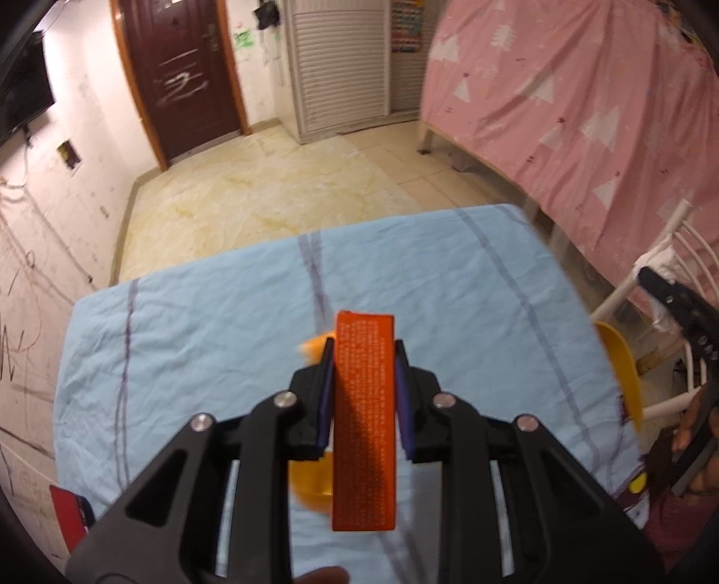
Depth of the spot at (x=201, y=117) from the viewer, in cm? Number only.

173.3

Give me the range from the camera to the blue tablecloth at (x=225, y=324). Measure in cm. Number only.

20.6

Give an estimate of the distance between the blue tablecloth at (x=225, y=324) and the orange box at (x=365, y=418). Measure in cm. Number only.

16.2

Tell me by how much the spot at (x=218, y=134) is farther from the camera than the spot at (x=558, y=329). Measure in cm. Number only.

175.7

